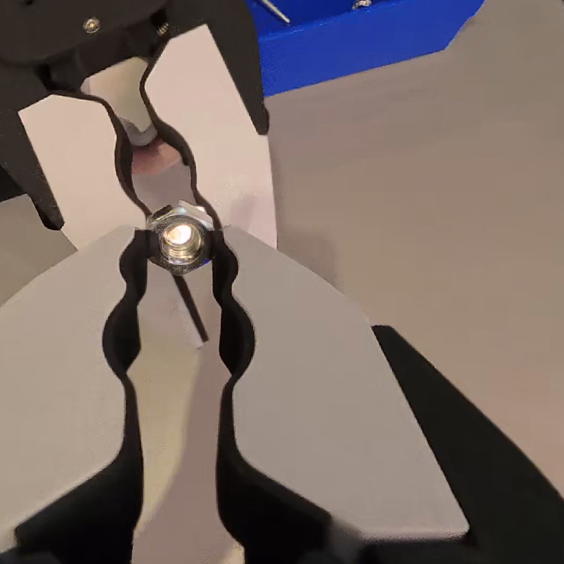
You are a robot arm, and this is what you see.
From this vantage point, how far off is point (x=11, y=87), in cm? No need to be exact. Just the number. 16
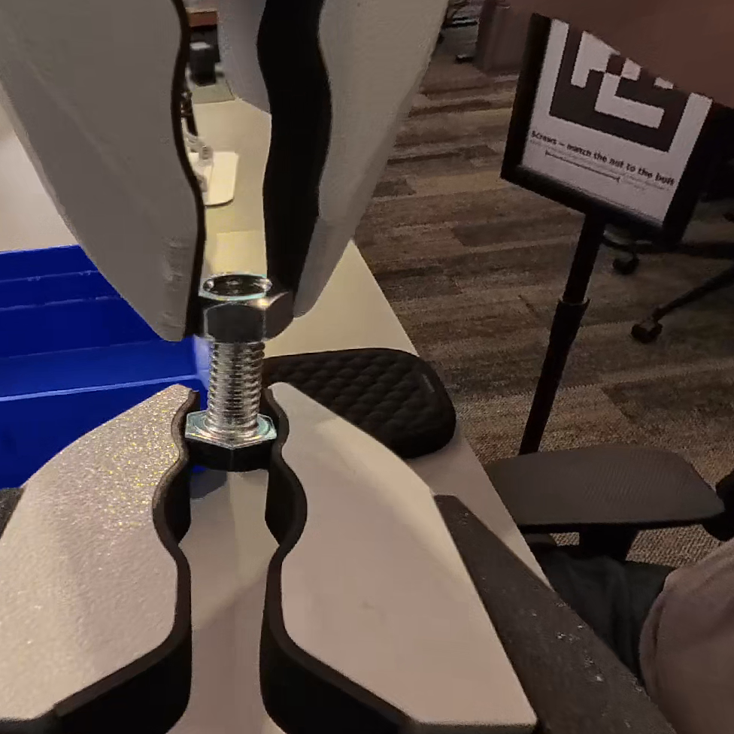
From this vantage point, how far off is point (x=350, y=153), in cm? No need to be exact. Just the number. 10
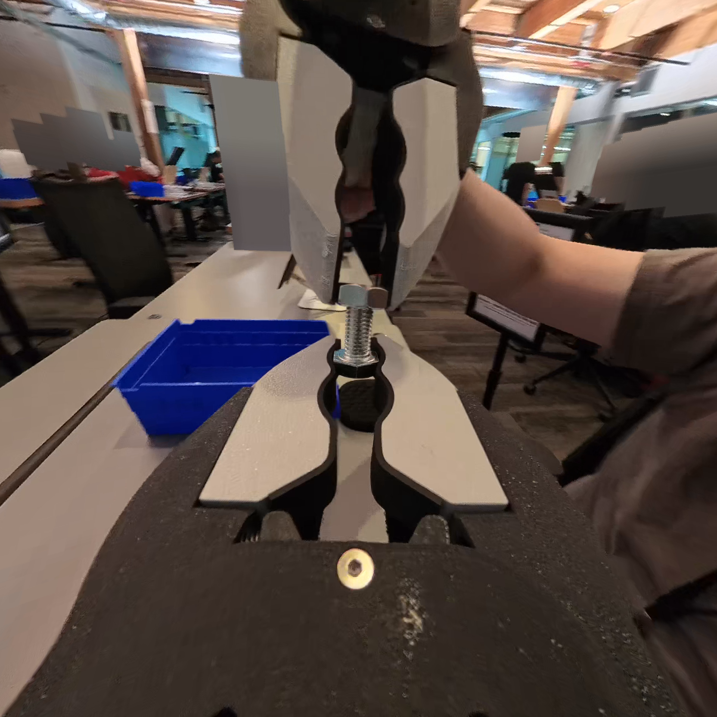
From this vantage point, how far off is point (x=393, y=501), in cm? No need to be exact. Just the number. 7
